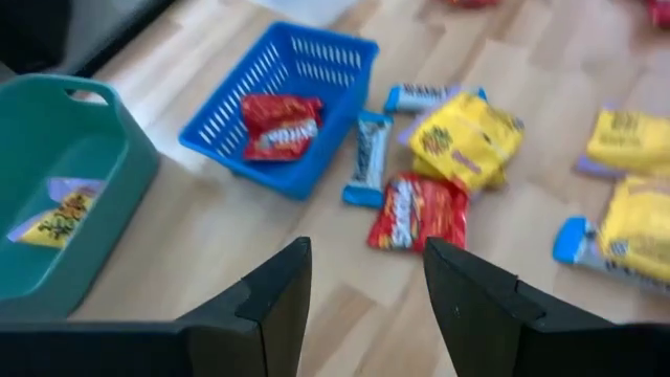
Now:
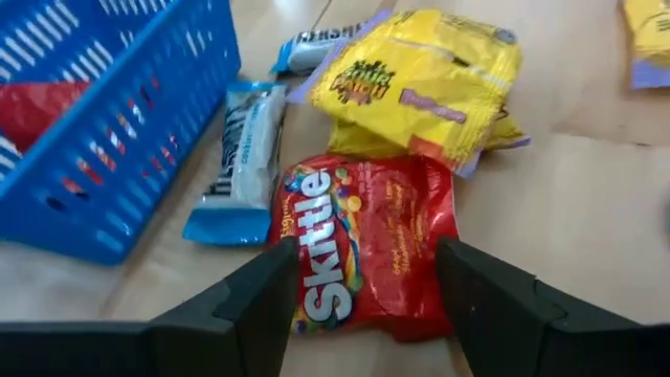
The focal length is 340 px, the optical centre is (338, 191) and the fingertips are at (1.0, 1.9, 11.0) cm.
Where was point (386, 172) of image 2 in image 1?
[438, 189]
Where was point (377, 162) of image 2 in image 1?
[434, 182]
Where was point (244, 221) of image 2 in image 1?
[370, 196]
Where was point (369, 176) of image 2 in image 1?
[429, 189]
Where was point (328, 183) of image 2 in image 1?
[410, 188]
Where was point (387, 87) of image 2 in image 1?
[448, 147]
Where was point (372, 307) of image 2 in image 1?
[420, 245]
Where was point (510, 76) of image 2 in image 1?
[510, 151]
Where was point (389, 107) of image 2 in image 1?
[446, 158]
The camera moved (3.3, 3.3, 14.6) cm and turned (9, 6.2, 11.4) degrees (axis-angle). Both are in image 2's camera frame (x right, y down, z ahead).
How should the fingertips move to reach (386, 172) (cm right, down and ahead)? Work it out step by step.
Match in image 1: (438, 189)
Lens distortion: small
With the camera's turn undone = (438, 189) rotated by (-9, -6.2, -11.4) degrees = (403, 226)
Shift in y = 226 - 172 = 54 px
Pixels from centre = 226 - 191 = 35 px
Depth = (focal length * move down - pixels from centre * move ahead) / shift = (340 * 3.3 - 35 * 14.6) / 54 = (1122 - 511) / 54 = 611 / 54 = 11.3 cm
Right of the camera = (x - centre x) * depth / focal length = (386 - 338) * 11.3 / 340 = 1.6 cm
Down from the camera = (y - centre y) * depth / focal length = (172 - 191) * 11.3 / 340 = -0.6 cm
From the fingertips = (right, down, depth) - fingertips = (1.6, -0.6, 11.3) - (1.0, 1.9, 11.0) = (0.6, -2.5, 0.3) cm
Between the fingers? no
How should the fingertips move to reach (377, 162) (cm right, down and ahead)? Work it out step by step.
Match in image 1: (434, 182)
Lens distortion: small
With the camera's turn undone = (434, 182) rotated by (-9, -6.2, -11.4) degrees = (397, 220)
Shift in y = 220 - 162 = 58 px
Pixels from centre = 220 - 191 = 29 px
Depth = (focal length * move down - pixels from centre * move ahead) / shift = (340 * 3.3 - 29 * 14.6) / 58 = (1122 - 423.4) / 58 = 698.6 / 58 = 12.0 cm
Right of the camera = (x - centre x) * depth / focal length = (377 - 338) * 12.0 / 340 = 1.4 cm
Down from the camera = (y - centre y) * depth / focal length = (162 - 191) * 12.0 / 340 = -1.0 cm
From the fingertips = (right, down, depth) - fingertips = (1.4, -1.0, 12.0) - (1.0, 1.9, 11.0) = (0.4, -2.9, 1.0) cm
Between the fingers? no
